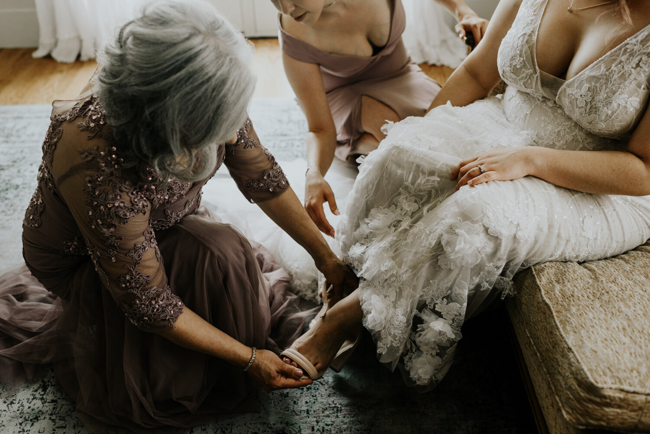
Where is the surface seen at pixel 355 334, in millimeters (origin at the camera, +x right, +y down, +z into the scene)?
(89, 337, 1432)

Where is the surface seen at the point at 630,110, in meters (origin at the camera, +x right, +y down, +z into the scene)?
(0.69, -0.24, 1.13)

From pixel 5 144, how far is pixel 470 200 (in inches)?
90.8

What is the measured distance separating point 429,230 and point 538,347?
0.34 m

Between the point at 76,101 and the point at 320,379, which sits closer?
the point at 76,101

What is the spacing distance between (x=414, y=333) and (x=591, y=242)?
0.47m

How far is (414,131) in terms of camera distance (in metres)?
1.34

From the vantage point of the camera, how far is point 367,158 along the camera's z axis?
4.33 feet

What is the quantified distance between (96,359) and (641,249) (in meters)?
1.44

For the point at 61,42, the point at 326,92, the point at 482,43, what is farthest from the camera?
the point at 61,42

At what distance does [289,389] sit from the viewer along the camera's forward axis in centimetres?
136

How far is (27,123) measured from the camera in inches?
102

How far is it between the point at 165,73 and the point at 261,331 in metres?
0.80

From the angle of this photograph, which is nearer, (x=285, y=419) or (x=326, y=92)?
(x=285, y=419)

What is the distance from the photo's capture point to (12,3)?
3.29 meters

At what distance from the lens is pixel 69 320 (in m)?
1.38

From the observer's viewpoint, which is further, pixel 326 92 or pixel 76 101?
pixel 326 92

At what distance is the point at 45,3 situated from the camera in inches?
125

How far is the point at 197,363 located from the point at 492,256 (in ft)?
2.61

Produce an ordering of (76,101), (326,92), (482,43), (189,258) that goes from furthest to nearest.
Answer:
(326,92) > (482,43) > (189,258) > (76,101)

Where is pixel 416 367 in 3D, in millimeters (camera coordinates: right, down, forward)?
(225, 372, 1229)

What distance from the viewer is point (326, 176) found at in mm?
2027

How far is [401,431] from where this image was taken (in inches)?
50.9
